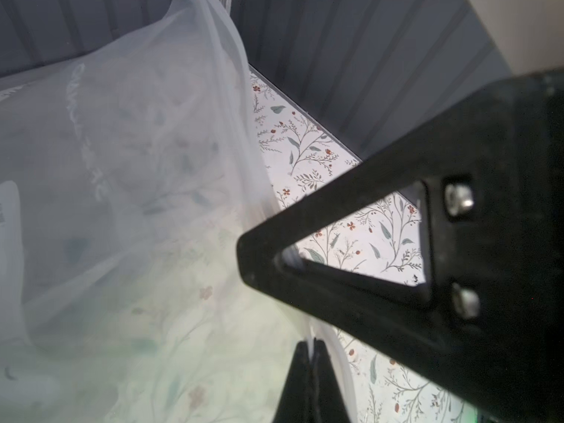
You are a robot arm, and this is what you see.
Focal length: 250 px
how far behind the spot at pixel 301,380, depth-wise, is the spot at pixel 284,101? Report lengths in millimeters.
=> 411 millimeters
Distance of the spot at pixel 65,207 from camera < 620 millimeters? Reply YES or NO.
=> YES
Determine the additional camera distance of the spot at pixel 14,384 over the spot at pixel 529,251. Report lengths in millimeters.
=> 181 millimeters
From where this photo was taken, how far away is the spot at pixel 411,341? Report lengths in millimeters.
=> 58 millimeters
